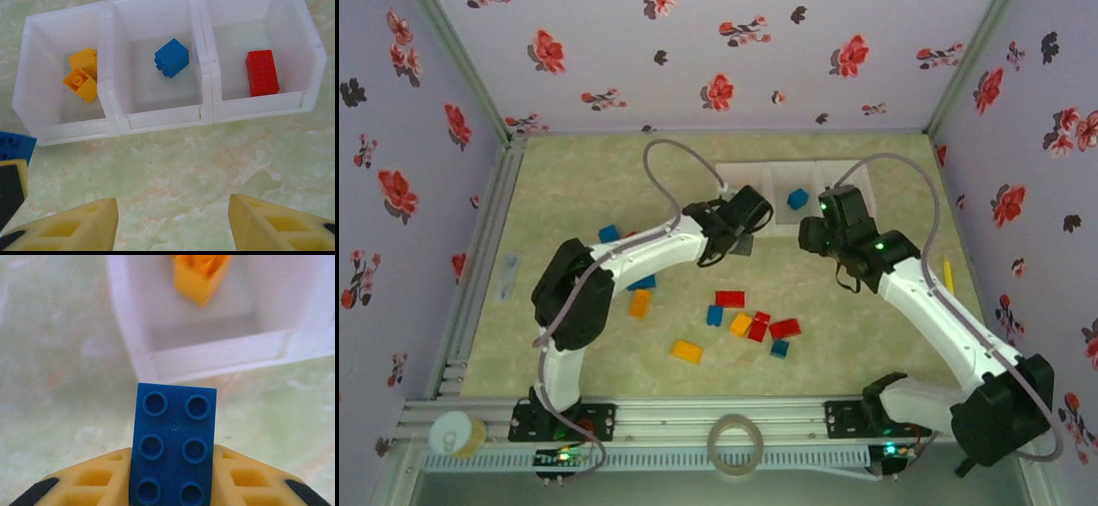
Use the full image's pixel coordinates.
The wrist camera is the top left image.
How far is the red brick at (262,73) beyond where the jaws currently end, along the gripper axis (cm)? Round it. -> Around 21 centimeters to go.
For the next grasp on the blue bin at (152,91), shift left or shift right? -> For the blue bin at (152,91), it's left.
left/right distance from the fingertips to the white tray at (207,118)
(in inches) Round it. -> It comes to 2 inches right.
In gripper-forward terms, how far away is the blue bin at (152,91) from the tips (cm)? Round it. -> About 24 centimeters.
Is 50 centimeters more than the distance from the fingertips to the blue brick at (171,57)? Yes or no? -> yes
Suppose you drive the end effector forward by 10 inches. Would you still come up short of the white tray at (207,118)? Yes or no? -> no
